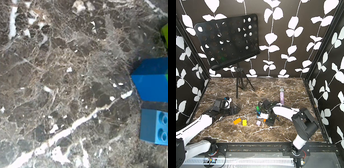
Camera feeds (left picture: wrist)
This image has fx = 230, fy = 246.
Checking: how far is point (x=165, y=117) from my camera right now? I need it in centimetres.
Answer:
It's 26.9 cm away.
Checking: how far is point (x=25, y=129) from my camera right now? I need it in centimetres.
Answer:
It's 18.5 cm away.
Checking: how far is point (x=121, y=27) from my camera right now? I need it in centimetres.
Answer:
It's 26.1 cm away.
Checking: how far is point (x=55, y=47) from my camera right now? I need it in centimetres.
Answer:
It's 20.4 cm away.
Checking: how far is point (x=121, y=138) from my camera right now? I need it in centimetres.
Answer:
It's 25.8 cm away.
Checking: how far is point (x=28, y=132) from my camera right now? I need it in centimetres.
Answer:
It's 18.7 cm away.
